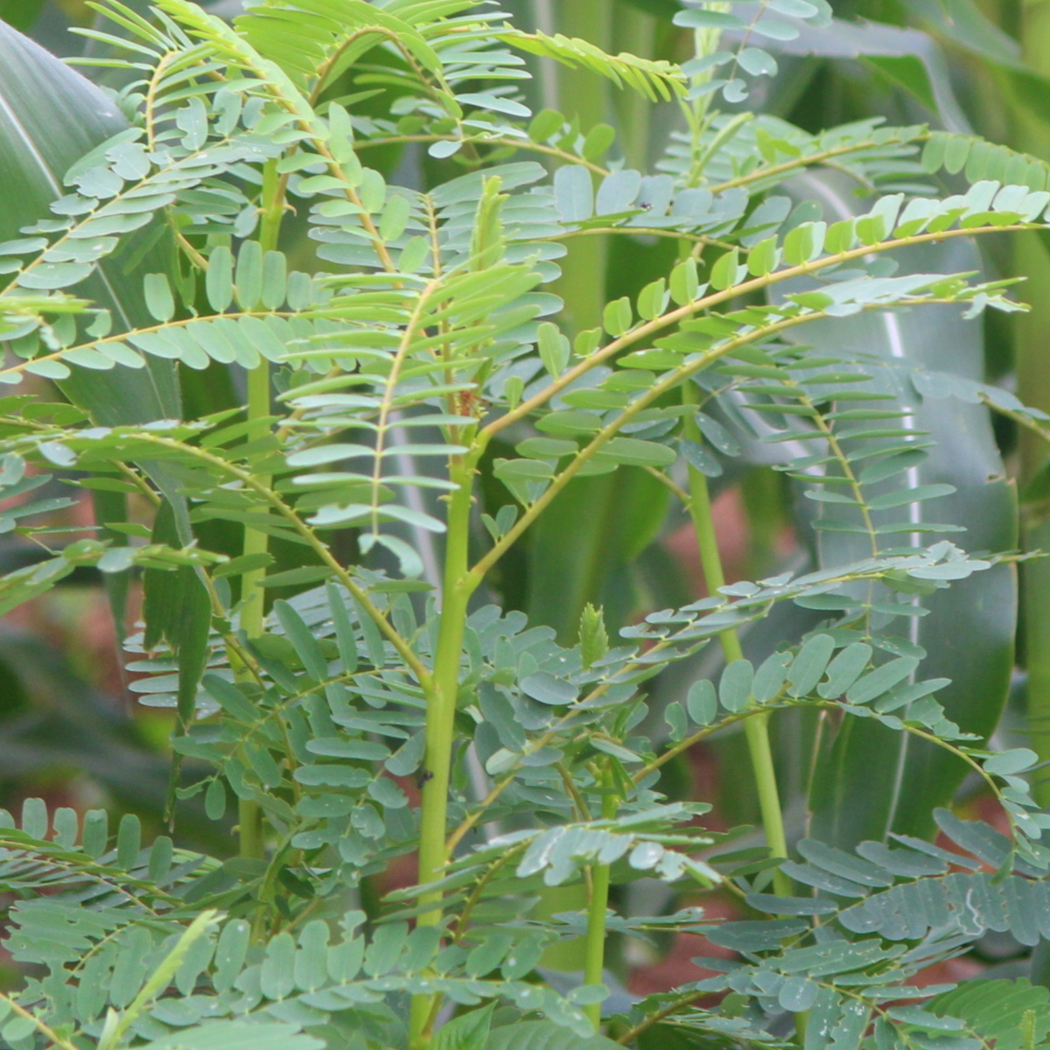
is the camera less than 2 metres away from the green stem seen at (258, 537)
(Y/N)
Y.
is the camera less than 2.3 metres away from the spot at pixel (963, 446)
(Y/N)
Y.
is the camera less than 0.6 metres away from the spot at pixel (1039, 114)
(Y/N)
N.
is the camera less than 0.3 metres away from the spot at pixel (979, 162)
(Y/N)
N.
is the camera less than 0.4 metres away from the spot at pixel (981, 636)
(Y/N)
N.
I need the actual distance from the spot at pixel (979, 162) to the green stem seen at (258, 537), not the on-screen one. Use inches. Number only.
16.4
